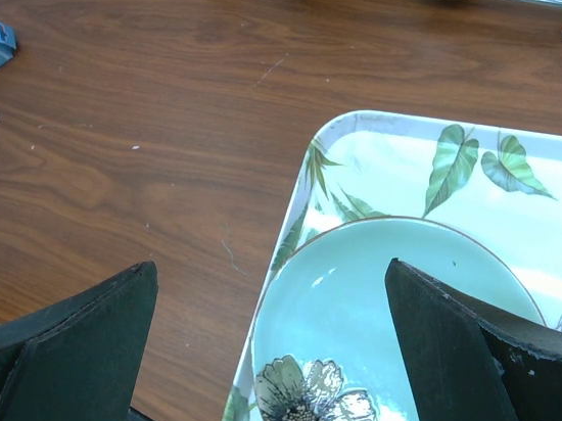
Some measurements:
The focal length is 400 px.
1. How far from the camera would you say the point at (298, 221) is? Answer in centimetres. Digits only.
33.3
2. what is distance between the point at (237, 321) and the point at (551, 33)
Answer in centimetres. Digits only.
33.9
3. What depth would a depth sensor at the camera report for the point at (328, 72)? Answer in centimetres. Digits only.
37.0
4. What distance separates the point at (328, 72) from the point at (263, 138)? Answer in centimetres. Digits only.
8.5
